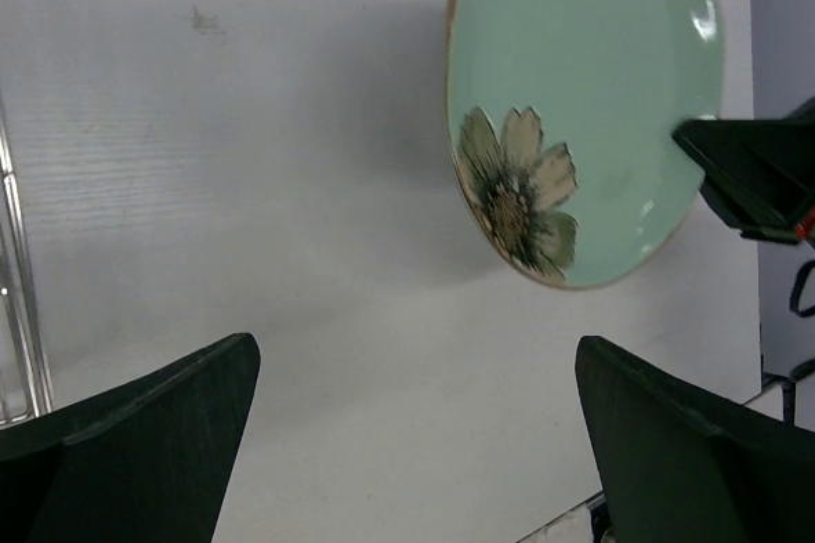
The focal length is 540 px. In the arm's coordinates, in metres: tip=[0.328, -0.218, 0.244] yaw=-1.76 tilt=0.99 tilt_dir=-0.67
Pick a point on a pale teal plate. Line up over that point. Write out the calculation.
Pale teal plate: pixel (585, 46)
Going straight down, the gripper lands at: (221, 297)
Offset right in the image ≈ 0.116 m
Offset up in the image ≈ 0.120 m
Image right, in the arm's axes = (cos(yaw), sin(yaw)) = (cos(-1.76), sin(-1.76)) = (-0.188, -0.982)
Image up, in the arm's axes = (-sin(yaw), cos(yaw)) = (0.982, -0.188)
Move = offset right × image right + offset up × image up = 0.116 × (-0.188, -0.982) + 0.120 × (0.982, -0.188) = (0.096, -0.136) m
Goal = tip + move = (0.328, -0.218) + (0.096, -0.136) = (0.424, -0.354) m
Length of the move = √(0.096² + (-0.136)²) = 0.166 m
Lined up to begin with (within 0.02 m)? 0.166 ≥ 0.02, so no
